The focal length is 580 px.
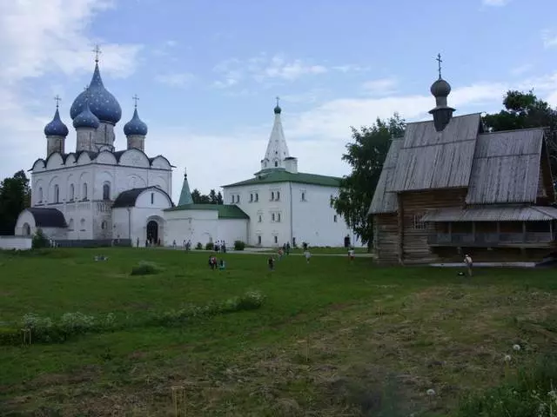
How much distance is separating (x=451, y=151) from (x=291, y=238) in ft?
97.7

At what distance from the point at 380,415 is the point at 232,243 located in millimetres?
50671

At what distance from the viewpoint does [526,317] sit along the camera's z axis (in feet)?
46.3

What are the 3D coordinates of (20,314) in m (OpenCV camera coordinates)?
(-6.87, 2.82, 15.35)

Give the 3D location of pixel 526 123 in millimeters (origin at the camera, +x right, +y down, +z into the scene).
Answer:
(15148, -5173, 35156)

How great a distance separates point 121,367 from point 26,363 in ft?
6.12

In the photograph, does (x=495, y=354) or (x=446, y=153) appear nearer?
(x=495, y=354)

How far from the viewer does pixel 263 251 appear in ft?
152

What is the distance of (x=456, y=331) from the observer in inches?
523

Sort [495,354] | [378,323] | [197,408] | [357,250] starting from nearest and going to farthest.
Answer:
[197,408]
[495,354]
[378,323]
[357,250]

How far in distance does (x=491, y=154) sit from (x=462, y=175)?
7.00ft

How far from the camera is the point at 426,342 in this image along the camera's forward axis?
12.5 m

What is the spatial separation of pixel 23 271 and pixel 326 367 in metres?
19.0

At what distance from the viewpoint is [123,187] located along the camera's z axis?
204 feet

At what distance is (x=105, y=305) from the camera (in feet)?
56.6

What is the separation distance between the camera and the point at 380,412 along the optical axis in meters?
7.55

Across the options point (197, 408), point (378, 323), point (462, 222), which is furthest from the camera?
point (462, 222)

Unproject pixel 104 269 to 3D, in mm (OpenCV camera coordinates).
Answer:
(-8289, 2929, 27531)

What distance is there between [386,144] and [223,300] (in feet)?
66.8

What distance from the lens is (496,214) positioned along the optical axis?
2478 cm

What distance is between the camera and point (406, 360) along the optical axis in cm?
1130

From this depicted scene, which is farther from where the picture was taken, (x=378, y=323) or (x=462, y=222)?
(x=462, y=222)

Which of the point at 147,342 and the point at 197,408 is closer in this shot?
the point at 197,408
